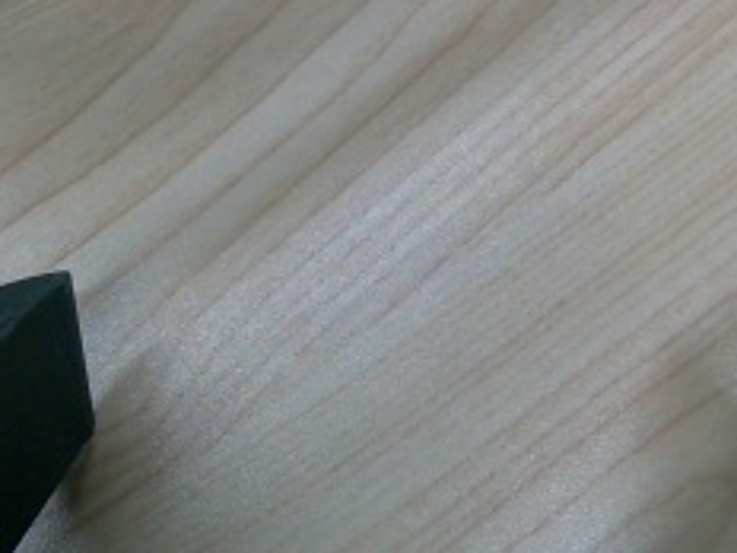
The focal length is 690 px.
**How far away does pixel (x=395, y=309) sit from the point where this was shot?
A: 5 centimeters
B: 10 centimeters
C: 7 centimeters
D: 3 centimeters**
B: 10 centimeters

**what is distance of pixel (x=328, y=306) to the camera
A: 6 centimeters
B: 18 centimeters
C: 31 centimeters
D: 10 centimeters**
D: 10 centimeters

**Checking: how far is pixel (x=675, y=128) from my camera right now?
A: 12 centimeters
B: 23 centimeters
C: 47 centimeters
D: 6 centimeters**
A: 12 centimeters

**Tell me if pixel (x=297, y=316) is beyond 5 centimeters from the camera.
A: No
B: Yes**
B: Yes

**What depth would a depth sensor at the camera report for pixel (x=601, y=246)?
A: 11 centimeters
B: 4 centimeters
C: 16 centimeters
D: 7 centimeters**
A: 11 centimeters

